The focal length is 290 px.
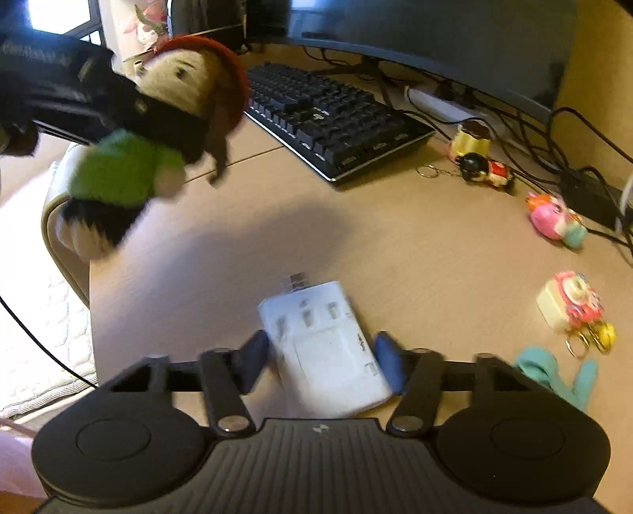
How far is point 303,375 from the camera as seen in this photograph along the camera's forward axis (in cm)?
13.3

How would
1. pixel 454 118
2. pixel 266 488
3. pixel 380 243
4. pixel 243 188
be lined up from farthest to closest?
pixel 454 118 → pixel 243 188 → pixel 380 243 → pixel 266 488

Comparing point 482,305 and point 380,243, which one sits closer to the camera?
point 482,305

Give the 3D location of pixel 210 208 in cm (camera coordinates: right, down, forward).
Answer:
(-10.5, -5.6, 26.5)

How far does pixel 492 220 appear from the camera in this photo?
0.245m

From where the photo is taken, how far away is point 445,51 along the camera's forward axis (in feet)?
0.862

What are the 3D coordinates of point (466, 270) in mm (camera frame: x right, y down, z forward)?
(110, 2, 208)

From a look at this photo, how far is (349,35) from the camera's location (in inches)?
14.59

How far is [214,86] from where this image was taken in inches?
4.94

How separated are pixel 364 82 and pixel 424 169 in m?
0.301

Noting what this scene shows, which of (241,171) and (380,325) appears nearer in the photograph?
(380,325)

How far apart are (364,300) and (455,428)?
144 millimetres

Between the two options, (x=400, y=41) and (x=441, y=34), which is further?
(x=400, y=41)

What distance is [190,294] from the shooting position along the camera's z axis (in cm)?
20.3

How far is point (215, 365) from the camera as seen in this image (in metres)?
0.084

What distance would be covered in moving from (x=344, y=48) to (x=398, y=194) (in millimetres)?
322

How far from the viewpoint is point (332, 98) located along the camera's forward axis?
0.336 meters

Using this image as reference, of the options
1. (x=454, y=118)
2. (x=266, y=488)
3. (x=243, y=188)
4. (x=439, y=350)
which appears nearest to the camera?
(x=266, y=488)

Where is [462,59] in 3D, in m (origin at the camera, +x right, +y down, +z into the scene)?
(0.159, -0.236, 0.250)

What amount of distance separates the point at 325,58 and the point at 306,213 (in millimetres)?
500

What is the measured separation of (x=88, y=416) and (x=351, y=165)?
0.873ft

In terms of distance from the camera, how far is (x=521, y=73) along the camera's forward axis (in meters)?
0.200

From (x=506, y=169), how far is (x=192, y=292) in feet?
1.047
